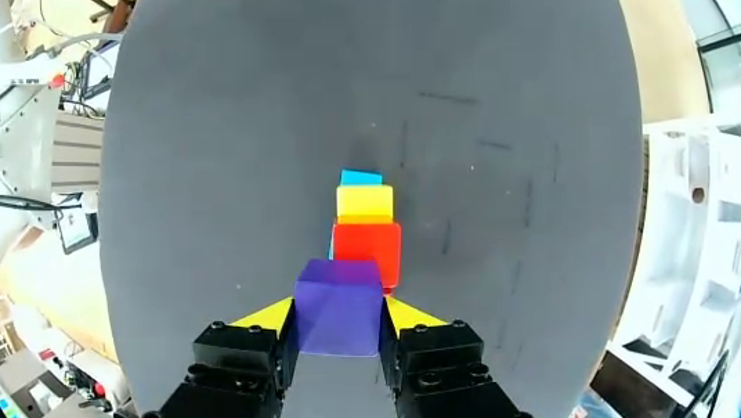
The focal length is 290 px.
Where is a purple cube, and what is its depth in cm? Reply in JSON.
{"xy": [338, 294], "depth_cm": 9.3}
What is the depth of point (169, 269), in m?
0.252
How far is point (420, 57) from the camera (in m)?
0.234
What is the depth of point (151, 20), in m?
0.234
